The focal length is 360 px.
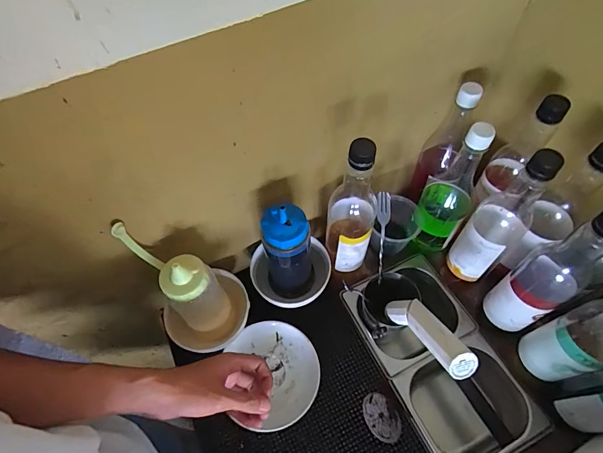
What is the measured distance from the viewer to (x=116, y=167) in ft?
1.181

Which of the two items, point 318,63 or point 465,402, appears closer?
point 318,63

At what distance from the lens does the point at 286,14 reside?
0.331m

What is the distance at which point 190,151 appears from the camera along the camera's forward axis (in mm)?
387

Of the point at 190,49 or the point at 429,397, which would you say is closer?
the point at 190,49

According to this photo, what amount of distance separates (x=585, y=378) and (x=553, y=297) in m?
0.113

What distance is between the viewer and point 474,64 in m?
0.518

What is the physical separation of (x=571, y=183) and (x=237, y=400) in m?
0.487

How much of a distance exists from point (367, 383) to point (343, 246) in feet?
0.696

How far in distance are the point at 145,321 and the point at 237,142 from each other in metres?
0.374

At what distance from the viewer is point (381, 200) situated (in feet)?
1.649

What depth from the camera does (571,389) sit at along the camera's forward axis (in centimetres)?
46.7

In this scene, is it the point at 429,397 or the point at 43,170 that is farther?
the point at 429,397

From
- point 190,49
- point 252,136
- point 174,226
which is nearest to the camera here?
point 190,49

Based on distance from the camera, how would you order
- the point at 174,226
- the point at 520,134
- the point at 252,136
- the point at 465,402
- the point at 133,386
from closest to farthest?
the point at 133,386 → the point at 252,136 → the point at 174,226 → the point at 520,134 → the point at 465,402

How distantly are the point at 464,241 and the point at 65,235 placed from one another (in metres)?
0.524

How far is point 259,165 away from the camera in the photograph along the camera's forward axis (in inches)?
18.13

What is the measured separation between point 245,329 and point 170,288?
0.589 feet

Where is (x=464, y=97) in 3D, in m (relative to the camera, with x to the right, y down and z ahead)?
(0.224, -0.178, 0.496)

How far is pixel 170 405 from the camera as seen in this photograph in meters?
0.377

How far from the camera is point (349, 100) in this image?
1.508 feet

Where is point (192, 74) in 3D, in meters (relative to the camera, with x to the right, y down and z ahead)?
(-0.100, -0.138, 0.328)

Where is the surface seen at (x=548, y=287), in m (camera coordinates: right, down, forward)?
(0.303, 0.075, 0.441)
